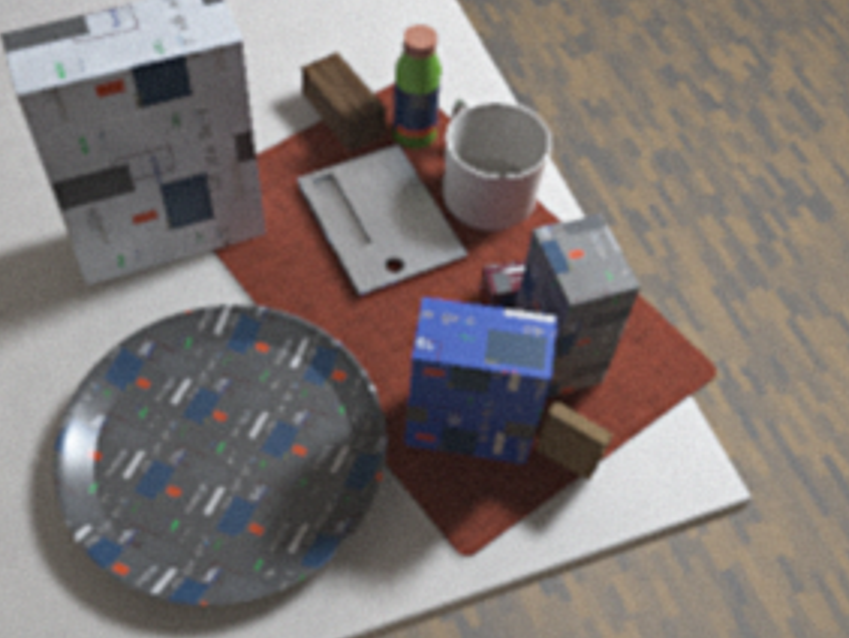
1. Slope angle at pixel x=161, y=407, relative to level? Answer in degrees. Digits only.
0
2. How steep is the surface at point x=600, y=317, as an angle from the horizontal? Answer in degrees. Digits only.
90
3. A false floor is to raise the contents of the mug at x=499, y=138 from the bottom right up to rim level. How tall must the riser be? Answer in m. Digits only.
0.070
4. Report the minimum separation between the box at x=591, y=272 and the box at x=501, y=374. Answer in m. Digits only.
0.012
